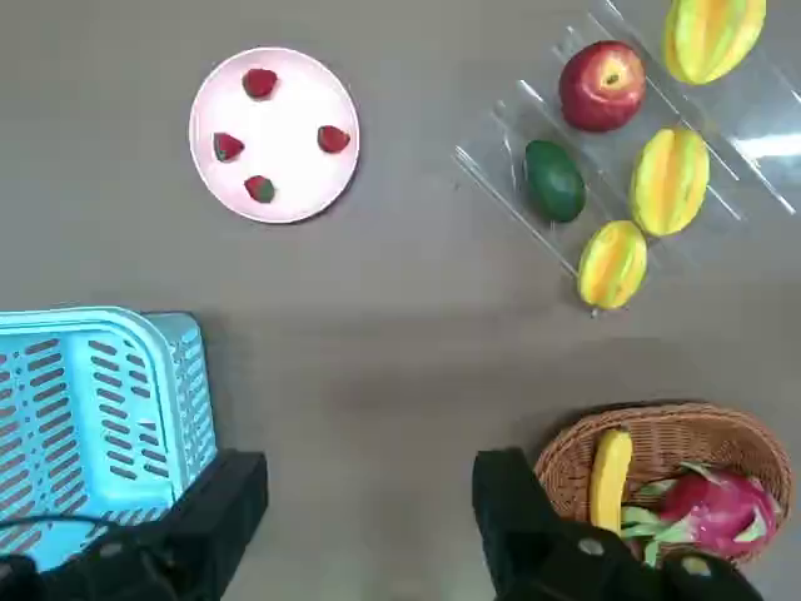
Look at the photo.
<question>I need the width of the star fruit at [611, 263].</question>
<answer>I'd estimate 7.6 centimetres.</answer>
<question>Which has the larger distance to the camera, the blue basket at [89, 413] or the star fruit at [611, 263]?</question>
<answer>It would be the blue basket.</answer>
